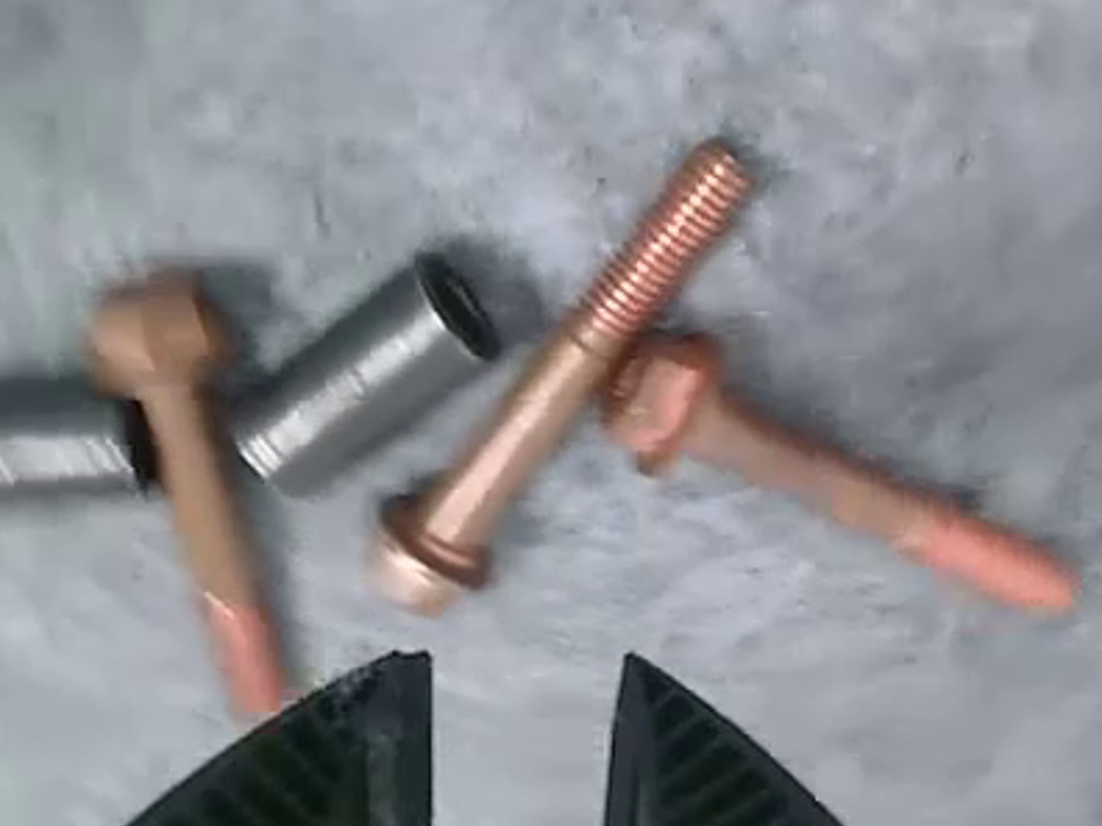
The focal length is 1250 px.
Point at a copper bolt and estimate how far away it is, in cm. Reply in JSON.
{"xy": [432, 557], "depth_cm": 17.5}
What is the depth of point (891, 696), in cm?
20.1
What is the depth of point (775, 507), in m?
0.186
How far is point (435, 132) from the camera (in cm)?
16.1
